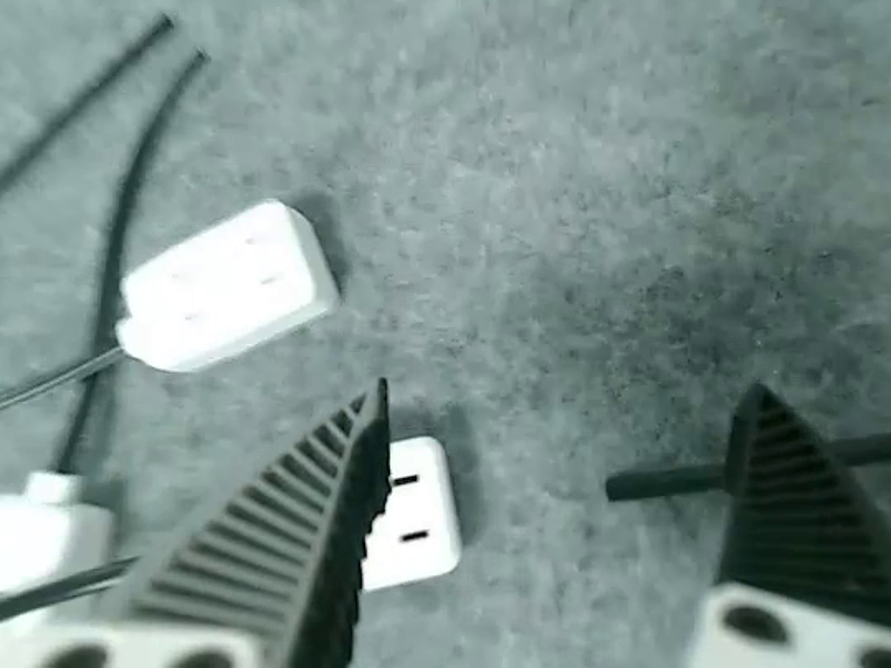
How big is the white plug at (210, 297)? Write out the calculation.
True span ≈ 5.9 cm
Endpoints: (120, 342), (319, 245)
Span in the image = √((319 - 120)² + (342 - 245)²) = 221 px
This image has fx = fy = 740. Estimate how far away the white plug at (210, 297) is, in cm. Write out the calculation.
Depth = focal length · true span / span in the image = 740 · 5.9 / 221 = 19.8 cm
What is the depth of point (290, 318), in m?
0.192
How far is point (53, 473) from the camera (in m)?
0.198
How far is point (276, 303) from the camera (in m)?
0.187
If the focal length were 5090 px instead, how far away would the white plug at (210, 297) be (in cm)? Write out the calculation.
Depth = focal length · true span / span in the image = 5090 · 5.9 / 221 = 135.9 cm
